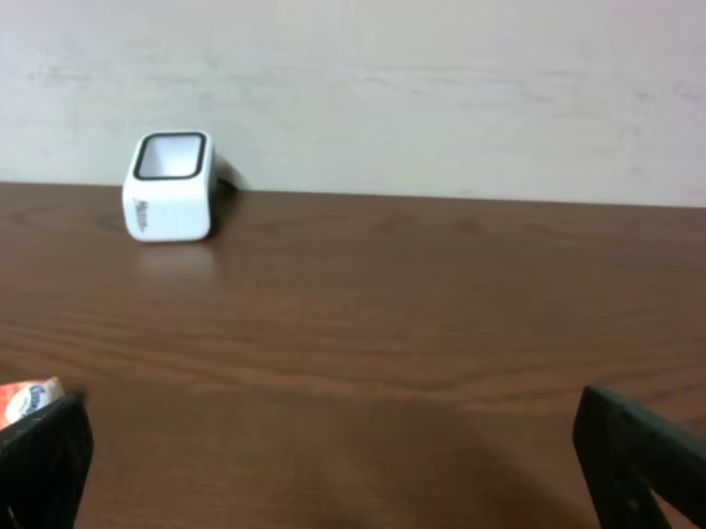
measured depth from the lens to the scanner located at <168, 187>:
19in
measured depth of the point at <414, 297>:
16in
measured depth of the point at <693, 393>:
13in
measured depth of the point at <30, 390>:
11in
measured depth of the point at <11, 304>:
16in
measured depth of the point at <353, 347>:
14in
